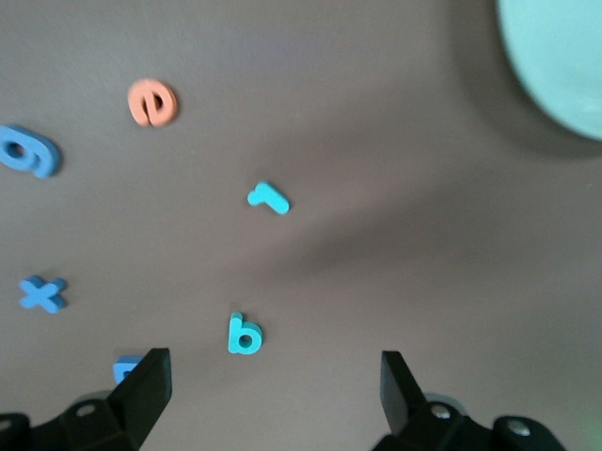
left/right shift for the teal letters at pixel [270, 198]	10 mm left
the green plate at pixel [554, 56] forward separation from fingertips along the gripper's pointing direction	66 mm
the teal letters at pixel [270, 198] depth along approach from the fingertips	79 mm
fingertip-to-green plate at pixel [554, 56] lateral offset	160 mm right
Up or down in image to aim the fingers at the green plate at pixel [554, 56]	up
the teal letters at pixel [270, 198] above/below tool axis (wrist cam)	69 mm up
